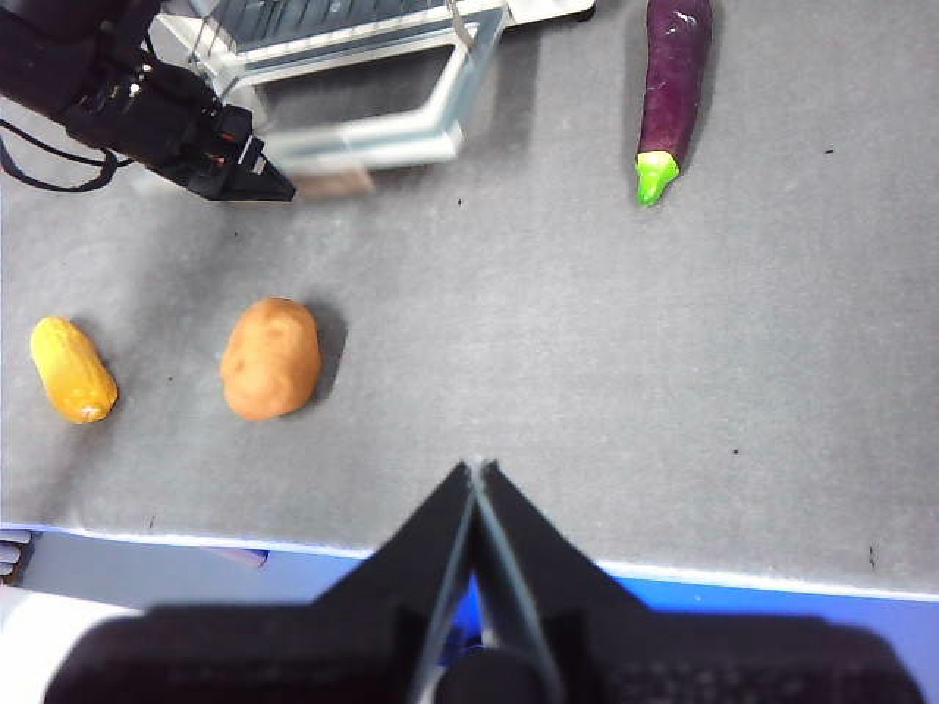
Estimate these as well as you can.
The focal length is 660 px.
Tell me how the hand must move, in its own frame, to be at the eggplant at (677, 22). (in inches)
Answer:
5.1 right, then 4.5 up, then 14.4 forward
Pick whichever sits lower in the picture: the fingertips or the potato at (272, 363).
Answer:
The fingertips.
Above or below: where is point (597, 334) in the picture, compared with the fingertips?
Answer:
Above.
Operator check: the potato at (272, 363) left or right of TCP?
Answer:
left
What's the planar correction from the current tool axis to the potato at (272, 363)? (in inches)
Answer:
5.5 left, then 3.8 down
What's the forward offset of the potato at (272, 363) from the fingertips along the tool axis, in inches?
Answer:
11.6
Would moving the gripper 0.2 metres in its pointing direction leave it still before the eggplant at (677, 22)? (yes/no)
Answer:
Yes.
